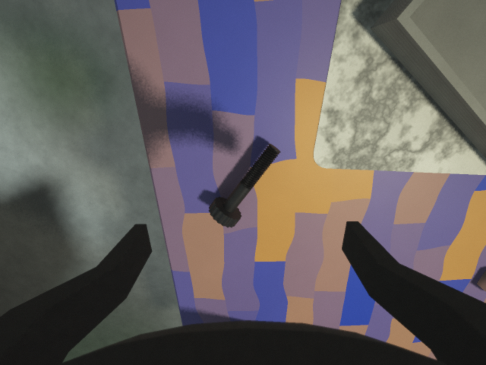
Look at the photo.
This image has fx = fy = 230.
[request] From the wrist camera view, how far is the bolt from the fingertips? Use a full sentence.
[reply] The bolt is located 71 millimetres from the end effector's fingertips.
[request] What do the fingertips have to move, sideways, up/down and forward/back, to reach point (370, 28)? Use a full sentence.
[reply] The end effector reaches point (370, 28) with its fingertips after moving 73 millimetres right, 88 millimetres up and 81 millimetres forward.
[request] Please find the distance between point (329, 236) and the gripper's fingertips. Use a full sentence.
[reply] The gap between the jaw tips and point (329, 236) is about 128 millimetres.
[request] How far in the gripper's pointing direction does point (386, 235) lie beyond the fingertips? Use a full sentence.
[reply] In the gripper's forward direction, the gap from the tips to point (386, 235) measures 86 millimetres.
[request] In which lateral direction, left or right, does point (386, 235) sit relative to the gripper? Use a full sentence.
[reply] To line up with point (386, 235), the gripper must shift right.
